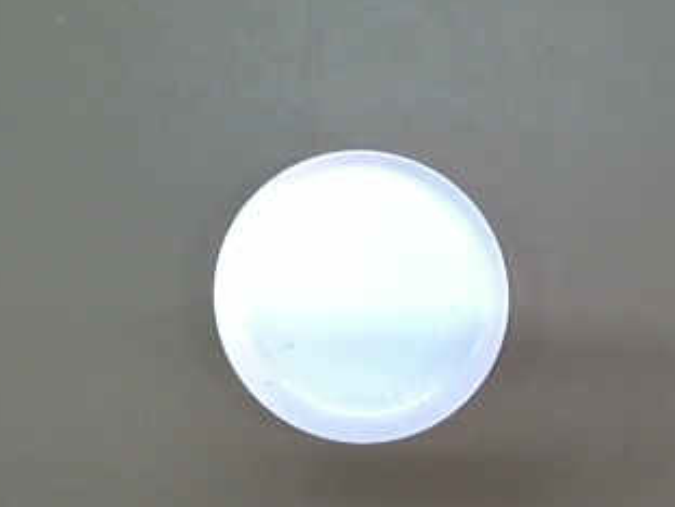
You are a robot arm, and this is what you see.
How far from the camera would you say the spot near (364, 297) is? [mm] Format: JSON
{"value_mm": 544}
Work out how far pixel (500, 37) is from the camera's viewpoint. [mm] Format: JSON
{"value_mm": 526}
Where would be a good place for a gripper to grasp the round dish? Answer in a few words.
By its raised rim
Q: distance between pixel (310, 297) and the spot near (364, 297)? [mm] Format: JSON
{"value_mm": 35}
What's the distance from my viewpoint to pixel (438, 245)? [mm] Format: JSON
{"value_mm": 537}
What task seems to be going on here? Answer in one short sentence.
The camera seems to be looking down at an empty plate, perhaps to pick it up or put something on it.
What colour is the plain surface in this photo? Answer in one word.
Grey
